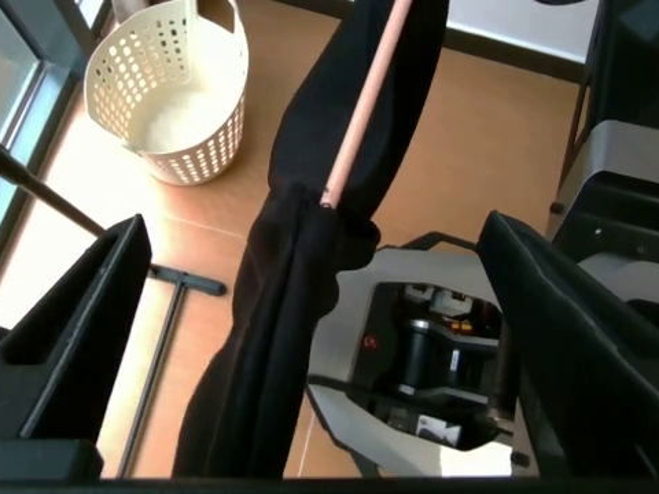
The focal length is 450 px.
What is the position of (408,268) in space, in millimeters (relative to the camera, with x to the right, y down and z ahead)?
(180, 49, 1067)

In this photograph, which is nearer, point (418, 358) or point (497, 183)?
point (418, 358)

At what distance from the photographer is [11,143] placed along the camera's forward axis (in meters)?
1.224

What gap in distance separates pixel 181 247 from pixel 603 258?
1.079 metres

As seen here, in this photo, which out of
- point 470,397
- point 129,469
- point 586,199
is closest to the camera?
point 586,199

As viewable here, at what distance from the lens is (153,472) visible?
1108mm

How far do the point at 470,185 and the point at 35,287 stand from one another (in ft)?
4.335

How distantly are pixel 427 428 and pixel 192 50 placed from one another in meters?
1.142

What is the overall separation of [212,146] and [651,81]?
2.796 ft

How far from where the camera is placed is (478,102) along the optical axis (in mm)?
1488

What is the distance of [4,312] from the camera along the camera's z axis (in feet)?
3.802

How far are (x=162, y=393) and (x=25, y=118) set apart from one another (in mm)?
917

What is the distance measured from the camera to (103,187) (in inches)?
50.24

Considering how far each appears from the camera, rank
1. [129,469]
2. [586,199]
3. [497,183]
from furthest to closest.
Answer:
1. [497,183]
2. [129,469]
3. [586,199]

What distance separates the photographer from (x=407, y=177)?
139.6cm

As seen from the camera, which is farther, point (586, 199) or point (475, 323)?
point (475, 323)

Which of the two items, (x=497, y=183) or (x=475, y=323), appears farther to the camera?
(x=497, y=183)

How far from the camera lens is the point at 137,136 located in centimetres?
126.7

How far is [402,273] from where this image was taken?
106.0 centimetres

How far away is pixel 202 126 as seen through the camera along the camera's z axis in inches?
52.26

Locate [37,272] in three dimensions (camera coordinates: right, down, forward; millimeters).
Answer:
(-841, 73, 1197)

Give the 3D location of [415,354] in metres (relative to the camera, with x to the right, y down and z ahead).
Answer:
(0.192, 0.246, 1.044)

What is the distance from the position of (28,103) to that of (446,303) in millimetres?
1339
